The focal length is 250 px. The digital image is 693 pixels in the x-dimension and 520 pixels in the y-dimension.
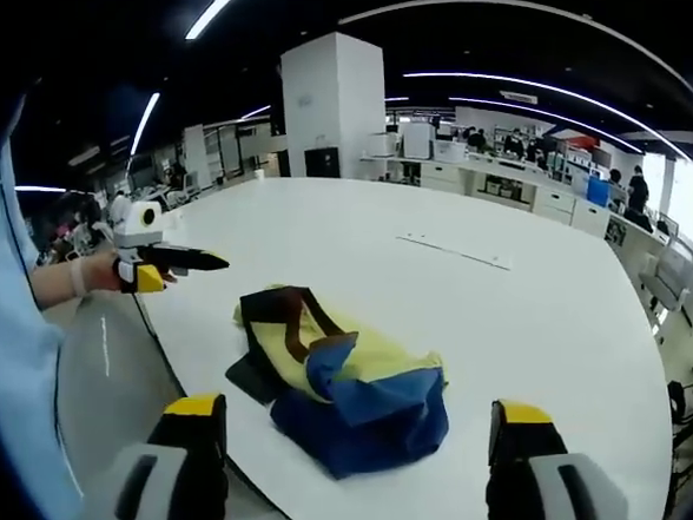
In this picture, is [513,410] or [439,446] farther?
[439,446]

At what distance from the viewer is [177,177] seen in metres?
4.046

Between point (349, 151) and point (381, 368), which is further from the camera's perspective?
point (349, 151)

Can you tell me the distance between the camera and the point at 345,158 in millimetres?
2685

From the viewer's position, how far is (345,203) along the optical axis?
94.0 centimetres

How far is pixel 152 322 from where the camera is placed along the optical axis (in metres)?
0.376

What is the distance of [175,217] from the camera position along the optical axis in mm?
940

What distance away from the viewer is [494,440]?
6.5 cm

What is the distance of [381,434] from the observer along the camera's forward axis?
18.3cm

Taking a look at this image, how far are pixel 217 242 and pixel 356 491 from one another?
28.85 inches

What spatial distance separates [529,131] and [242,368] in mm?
7166

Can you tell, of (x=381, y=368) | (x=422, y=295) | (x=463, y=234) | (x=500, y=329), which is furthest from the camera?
(x=463, y=234)

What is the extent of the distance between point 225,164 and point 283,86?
3697mm

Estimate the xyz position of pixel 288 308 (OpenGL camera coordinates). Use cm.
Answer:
(-7.3, -6.0, -30.1)

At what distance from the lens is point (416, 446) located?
0.178 m

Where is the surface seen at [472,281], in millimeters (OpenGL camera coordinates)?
(241, -37, -434)

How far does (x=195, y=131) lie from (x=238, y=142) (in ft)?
4.168

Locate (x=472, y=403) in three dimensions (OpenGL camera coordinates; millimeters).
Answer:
(142, -160, -220)

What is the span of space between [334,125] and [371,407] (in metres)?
2.891

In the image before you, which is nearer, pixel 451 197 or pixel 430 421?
pixel 430 421

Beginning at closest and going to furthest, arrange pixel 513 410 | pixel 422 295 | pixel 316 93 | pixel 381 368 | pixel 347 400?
1. pixel 513 410
2. pixel 347 400
3. pixel 381 368
4. pixel 422 295
5. pixel 316 93

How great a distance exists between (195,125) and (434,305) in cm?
675.5

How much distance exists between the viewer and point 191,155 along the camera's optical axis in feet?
16.073
